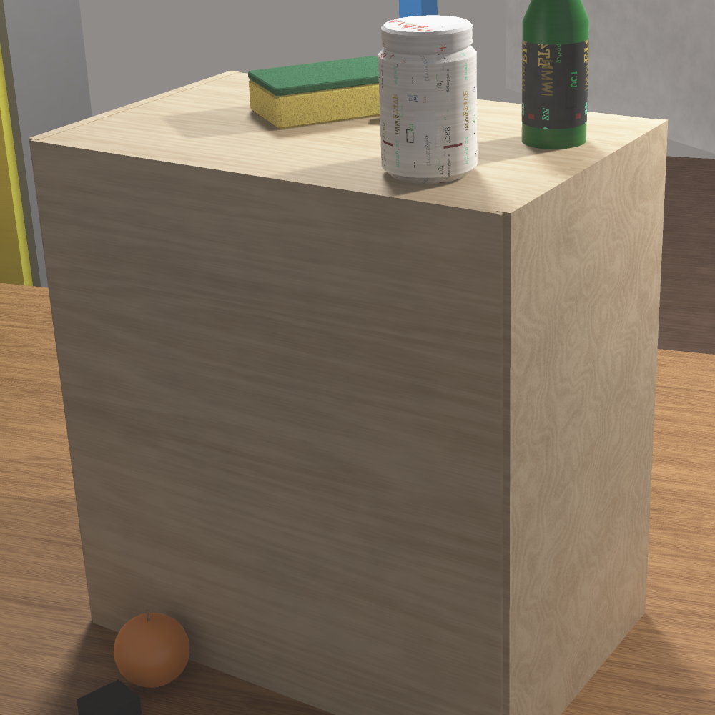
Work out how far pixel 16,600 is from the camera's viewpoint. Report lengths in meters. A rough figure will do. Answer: About 1.37 m
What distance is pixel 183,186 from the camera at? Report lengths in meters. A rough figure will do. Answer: About 1.08 m
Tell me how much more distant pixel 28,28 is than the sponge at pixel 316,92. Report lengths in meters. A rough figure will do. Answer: About 1.10 m
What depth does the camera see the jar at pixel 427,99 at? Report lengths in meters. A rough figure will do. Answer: About 0.97 m
